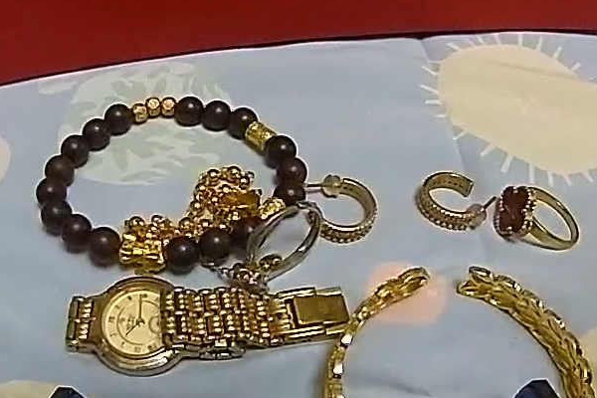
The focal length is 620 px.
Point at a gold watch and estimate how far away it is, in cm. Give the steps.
Pixel: (143, 326)
Edge pixels: (67, 325), (345, 325)
Size in pixels = 345 - 67 = 278 px
Actual size ≈ 6.2 cm
Depth = focal length · actual size / size in pixels = 620 · 6.2 / 278 = 13.8 cm
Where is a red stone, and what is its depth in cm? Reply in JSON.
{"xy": [513, 209], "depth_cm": 15.4}
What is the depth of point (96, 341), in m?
0.125
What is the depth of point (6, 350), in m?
0.126
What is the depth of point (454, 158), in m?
0.168
